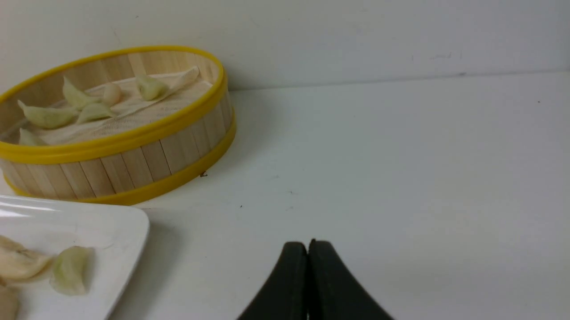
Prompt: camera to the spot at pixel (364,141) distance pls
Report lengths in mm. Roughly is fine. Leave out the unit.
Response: 424

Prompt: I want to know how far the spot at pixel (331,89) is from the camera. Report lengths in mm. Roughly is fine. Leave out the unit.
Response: 533

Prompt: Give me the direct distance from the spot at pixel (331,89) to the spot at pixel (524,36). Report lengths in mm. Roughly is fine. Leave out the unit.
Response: 244

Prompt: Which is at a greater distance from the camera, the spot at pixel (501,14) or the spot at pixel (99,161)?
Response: spot at pixel (501,14)

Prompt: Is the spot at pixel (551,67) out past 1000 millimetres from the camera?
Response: No.

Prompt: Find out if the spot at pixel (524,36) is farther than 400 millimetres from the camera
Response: Yes.

